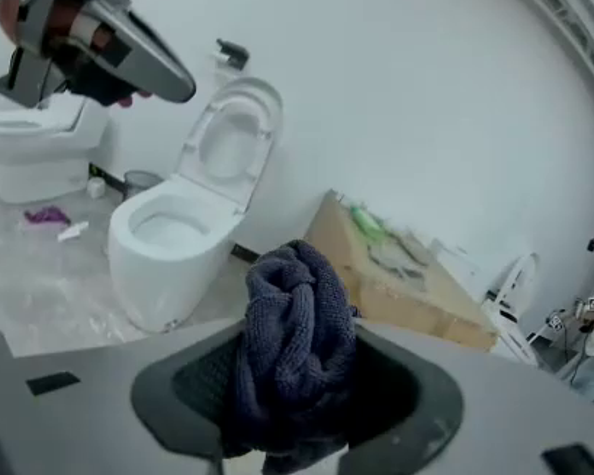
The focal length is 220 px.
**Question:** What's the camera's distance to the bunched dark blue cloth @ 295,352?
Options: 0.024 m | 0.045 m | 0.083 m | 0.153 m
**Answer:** 0.083 m

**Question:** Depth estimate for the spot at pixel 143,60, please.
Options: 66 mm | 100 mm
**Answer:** 100 mm

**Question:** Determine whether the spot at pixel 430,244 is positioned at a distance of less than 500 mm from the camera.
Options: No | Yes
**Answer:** No

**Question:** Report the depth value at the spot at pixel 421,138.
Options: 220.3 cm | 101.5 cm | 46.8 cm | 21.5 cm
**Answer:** 101.5 cm

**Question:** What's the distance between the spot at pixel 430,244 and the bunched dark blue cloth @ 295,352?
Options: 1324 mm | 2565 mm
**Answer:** 1324 mm

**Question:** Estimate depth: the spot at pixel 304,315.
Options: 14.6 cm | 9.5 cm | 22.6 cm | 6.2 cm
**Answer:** 9.5 cm

